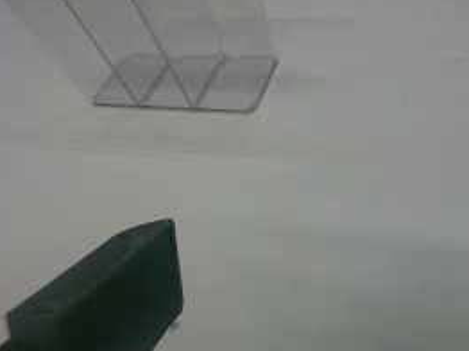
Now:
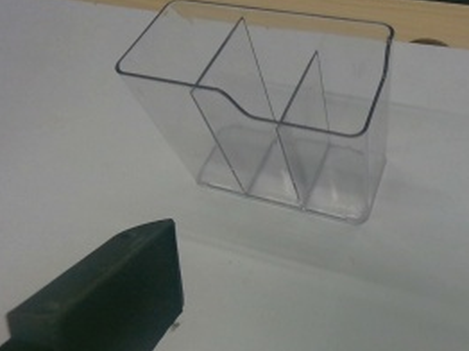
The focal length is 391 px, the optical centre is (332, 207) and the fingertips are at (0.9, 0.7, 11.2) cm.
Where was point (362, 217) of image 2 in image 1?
[252, 108]
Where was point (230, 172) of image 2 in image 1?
[125, 92]
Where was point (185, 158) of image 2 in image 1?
[81, 87]
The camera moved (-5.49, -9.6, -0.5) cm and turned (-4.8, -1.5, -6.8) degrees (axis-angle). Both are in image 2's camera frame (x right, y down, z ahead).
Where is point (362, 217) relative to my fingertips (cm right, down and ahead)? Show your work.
Same point in image 1: (252, 108)
Lens distortion: small
With the camera's turn undone = (252, 108) rotated by (4.8, 1.5, 6.8) degrees = (275, 64)
Shift in y = 64 - 217 = -153 px
Pixels from centre = 64 - 207 = -143 px
Depth = (focal length · move down - pixels from centre · move ahead) / shift = (391 · (-9.6) - (-143) · (-0.5)) / (-153) = (-3753.6 - 71.5) / (-153) = -3825.1 / (-153) = 25.0 cm
Right of the camera = (x - centre x) · depth / focal length = (362 - 332) · 25.0 / 391 = 1.9 cm
Down from the camera = (y - centre y) · depth / focal length = (217 - 207) · 25.0 / 391 = 0.6 cm
From the fingertips = (right, down, depth) - fingertips = (1.9, 0.6, 25.0) - (0.9, 0.7, 11.2) = (1.0, -0.1, 13.8) cm
Is that point where the fingertips would close? no
